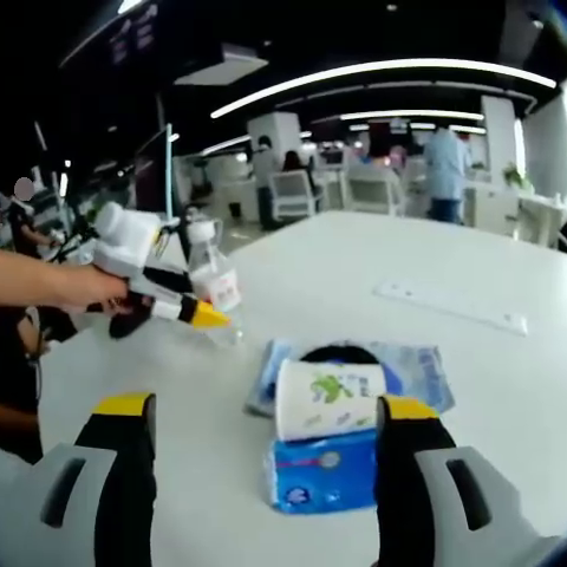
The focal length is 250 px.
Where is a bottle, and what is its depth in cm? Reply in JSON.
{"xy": [212, 271], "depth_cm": 30.6}
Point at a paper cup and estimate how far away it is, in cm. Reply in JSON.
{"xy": [325, 401], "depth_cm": 16.1}
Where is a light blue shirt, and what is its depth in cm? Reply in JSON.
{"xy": [445, 152], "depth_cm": 161.1}
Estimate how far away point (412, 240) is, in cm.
60.7
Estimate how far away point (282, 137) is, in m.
4.254
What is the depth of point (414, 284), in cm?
41.6
